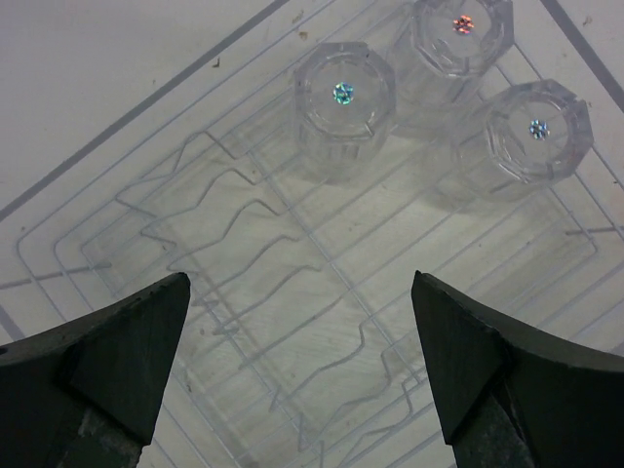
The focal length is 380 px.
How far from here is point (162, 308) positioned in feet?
0.404

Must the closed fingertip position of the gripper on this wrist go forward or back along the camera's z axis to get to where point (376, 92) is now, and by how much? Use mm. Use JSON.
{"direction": "forward", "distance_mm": 86}

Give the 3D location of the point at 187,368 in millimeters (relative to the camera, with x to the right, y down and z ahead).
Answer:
(-120, 121, 348)

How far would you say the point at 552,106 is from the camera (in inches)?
9.19

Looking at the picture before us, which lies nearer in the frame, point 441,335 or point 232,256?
point 441,335

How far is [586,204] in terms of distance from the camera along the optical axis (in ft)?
1.117

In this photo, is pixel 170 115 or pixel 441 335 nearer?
pixel 441 335

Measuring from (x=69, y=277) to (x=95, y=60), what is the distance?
0.200 meters

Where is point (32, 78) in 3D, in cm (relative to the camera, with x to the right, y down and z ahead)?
(-26.3, -14.6, 34.6)

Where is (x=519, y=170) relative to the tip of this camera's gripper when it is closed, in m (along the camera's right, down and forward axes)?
(0.133, -0.066, 0.086)

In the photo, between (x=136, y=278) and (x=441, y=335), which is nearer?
(x=441, y=335)

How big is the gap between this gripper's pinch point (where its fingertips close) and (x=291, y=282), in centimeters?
19.9

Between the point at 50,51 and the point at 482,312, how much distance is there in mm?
424

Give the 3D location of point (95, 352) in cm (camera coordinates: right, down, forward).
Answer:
(-5.1, 2.6, 8.6)

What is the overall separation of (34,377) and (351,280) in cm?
28.9

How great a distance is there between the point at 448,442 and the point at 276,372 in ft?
0.843

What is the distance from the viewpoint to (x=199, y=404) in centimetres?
34.9

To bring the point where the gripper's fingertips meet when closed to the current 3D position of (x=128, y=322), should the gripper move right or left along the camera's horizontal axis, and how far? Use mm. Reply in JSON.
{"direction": "left", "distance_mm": 43}

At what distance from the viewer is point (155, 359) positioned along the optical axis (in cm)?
11.8

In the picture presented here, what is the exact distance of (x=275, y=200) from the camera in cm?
34.5

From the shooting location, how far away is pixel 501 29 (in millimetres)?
234

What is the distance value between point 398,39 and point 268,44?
133mm

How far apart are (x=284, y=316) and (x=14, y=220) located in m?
0.266

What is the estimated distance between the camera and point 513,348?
0.254ft

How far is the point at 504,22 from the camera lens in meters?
0.234
